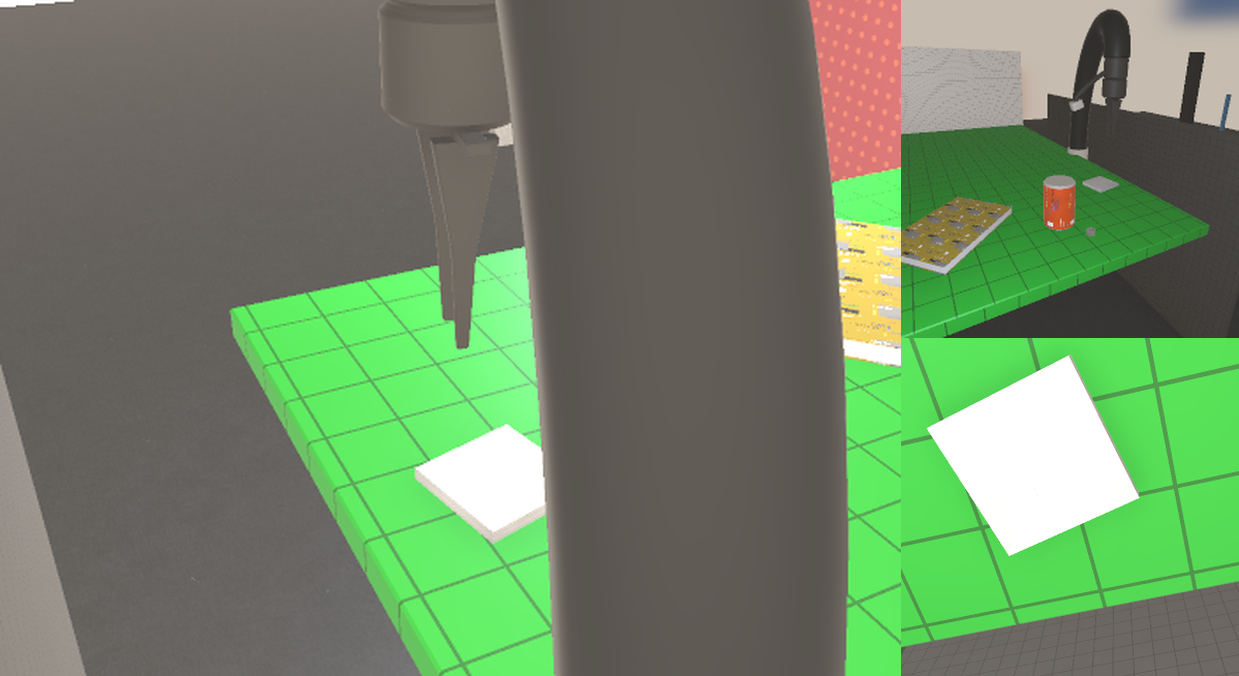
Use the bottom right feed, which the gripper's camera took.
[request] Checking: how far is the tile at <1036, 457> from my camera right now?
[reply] 23.4 centimetres
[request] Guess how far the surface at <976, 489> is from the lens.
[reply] 24.4 centimetres
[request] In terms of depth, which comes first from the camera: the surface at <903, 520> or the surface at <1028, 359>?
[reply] the surface at <1028, 359>
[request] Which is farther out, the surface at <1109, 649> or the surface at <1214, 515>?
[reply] the surface at <1109, 649>
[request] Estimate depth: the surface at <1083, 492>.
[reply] 23.9 centimetres
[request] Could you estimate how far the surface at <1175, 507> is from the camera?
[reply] 24.7 centimetres
